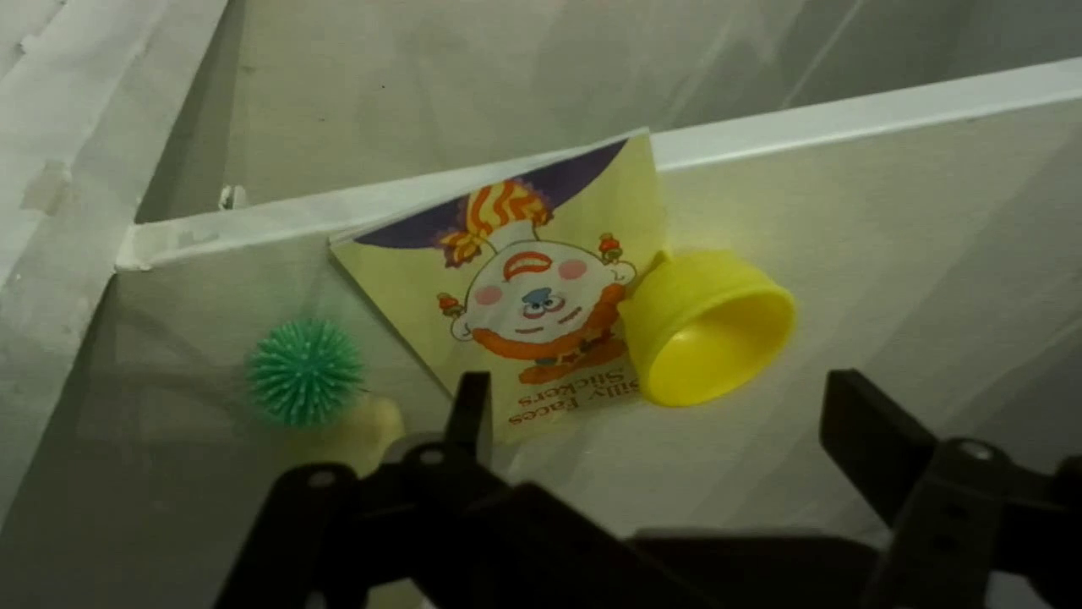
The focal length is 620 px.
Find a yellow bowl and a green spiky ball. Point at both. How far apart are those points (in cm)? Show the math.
Yellow bowl: pixel (738, 311), depth ≈ 21.2 cm
Green spiky ball: pixel (306, 360), depth ≈ 20.6 cm
Offset in the image plane ≈ 14.6 cm
Depth offset = 21.2 - 20.6 = 0.6 cm
Straight-line distance = sqrt(offset in the image plane^2 + depth offset^2) = sqrt(14.6^2 + 0.6^2) = 14.6 cm
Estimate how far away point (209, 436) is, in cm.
25.7
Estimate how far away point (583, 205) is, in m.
0.196
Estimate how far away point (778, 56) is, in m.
0.487
